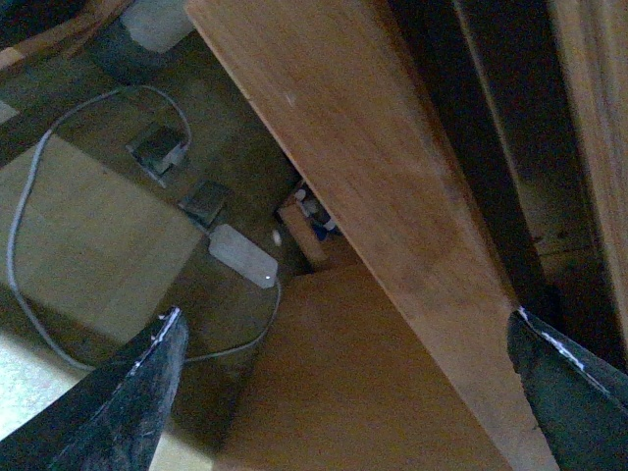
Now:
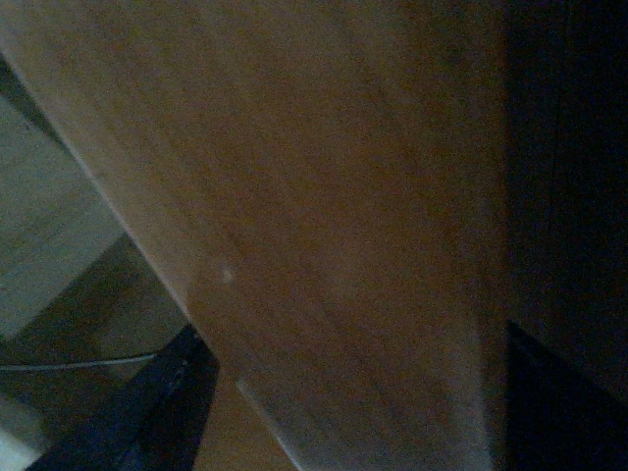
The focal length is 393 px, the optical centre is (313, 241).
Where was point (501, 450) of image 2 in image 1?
on the gripper
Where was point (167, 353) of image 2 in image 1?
on the gripper
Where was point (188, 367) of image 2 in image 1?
on the gripper
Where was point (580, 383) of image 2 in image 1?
on the gripper
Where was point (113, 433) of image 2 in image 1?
on the gripper
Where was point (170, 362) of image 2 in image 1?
on the gripper
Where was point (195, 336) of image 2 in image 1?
on the gripper
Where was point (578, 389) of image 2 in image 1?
on the gripper
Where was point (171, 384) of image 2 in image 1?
on the gripper
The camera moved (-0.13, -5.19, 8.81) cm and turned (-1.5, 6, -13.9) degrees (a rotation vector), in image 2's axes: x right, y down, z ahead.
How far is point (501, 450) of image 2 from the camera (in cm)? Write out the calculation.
Match in image 1: it moves with the camera, so can't triangulate
Estimated depth ≈ 7.3 cm
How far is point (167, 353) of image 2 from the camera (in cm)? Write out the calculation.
Match in image 1: it moves with the camera, so can't triangulate
Estimated depth ≈ 7.7 cm
